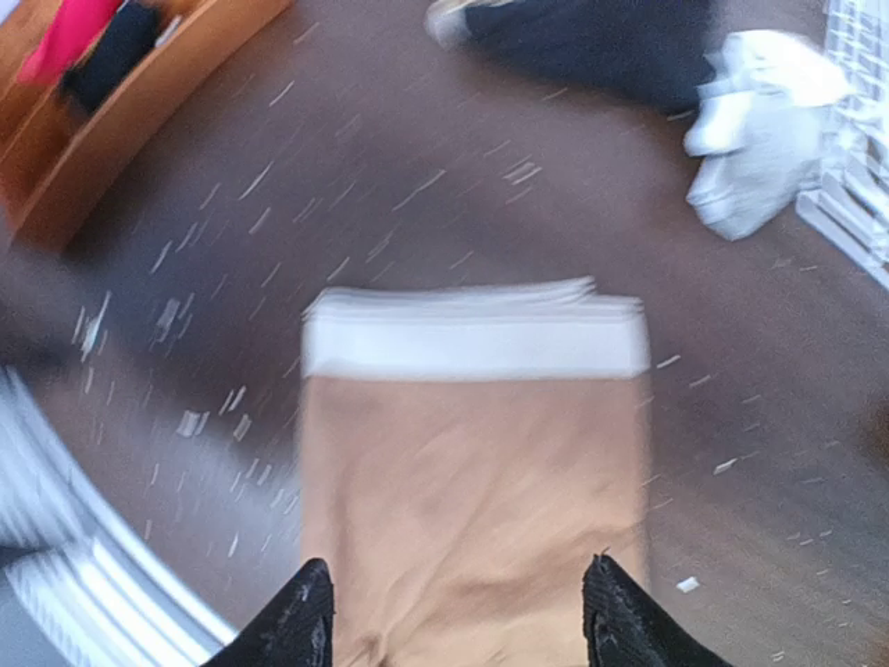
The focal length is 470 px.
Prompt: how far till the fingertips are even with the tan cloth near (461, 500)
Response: 11.0 cm

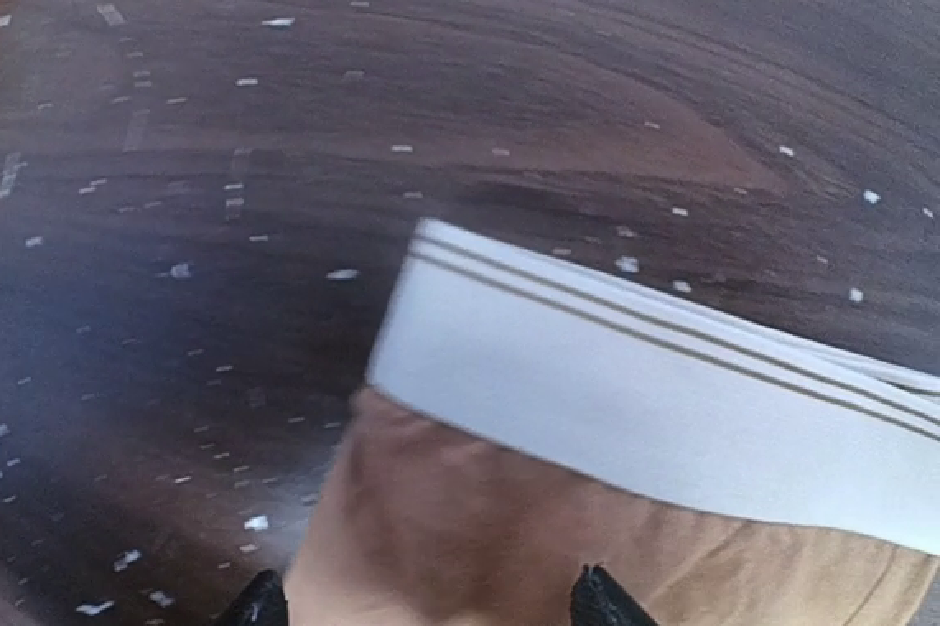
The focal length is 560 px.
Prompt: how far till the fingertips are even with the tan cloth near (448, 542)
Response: 2.6 cm

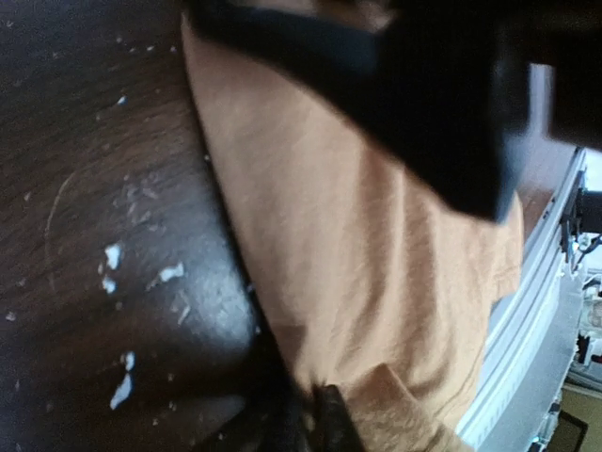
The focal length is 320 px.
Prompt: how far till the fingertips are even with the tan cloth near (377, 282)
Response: 2.2 cm

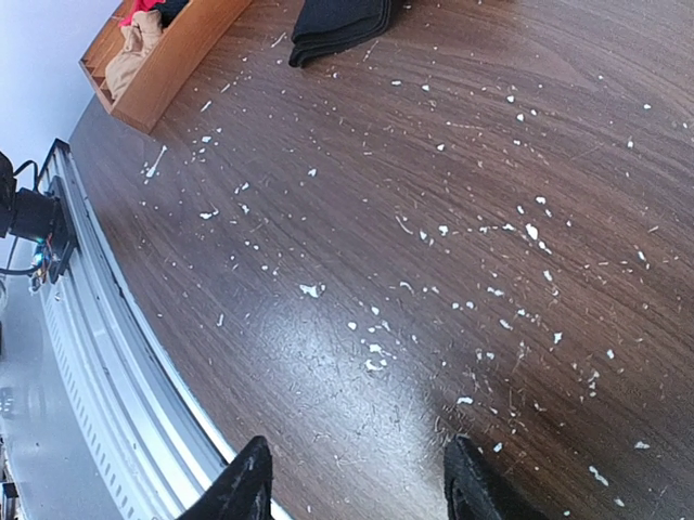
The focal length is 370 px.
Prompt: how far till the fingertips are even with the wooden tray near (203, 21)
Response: 27.3 cm

